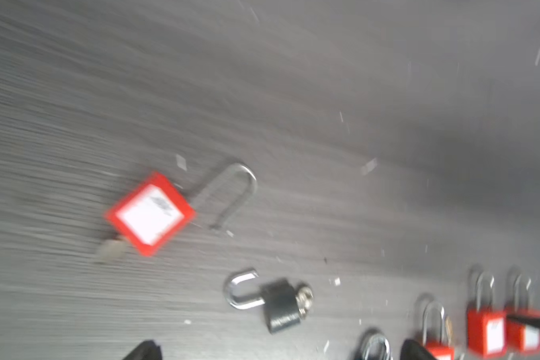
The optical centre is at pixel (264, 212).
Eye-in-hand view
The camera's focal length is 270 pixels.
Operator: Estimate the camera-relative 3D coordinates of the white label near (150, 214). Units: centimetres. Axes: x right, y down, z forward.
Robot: [-9.0, 0.6, 19.1]
